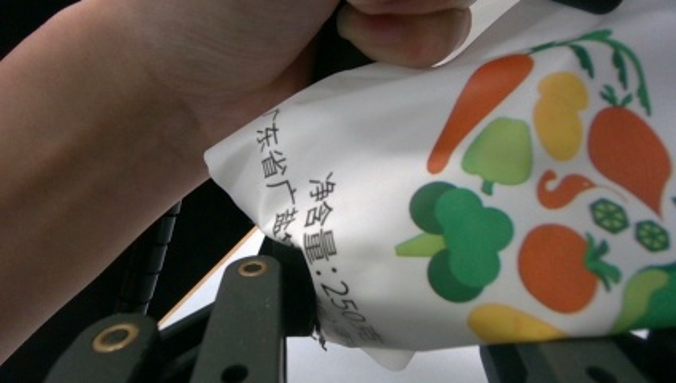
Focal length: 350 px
<question>how far is pixel (185, 64) from the printed pouch at pixel (510, 198) in real life
Measure in meters.</question>
<answer>They're about 0.094m apart.</answer>
<question>Tell me if pixel (149, 327) is nearer to the camera than 0.09m.</question>
<answer>Yes.</answer>
<question>What's the depth of the printed pouch at pixel (510, 198) in this frame? Measure in meters.</question>
<answer>Around 0.062m.</answer>
<question>Please compare the bag at pixel (479, 198) and pixel (67, 141) and say which is nearer to the camera.</question>
<answer>The bag at pixel (479, 198) is nearer the lens.</answer>
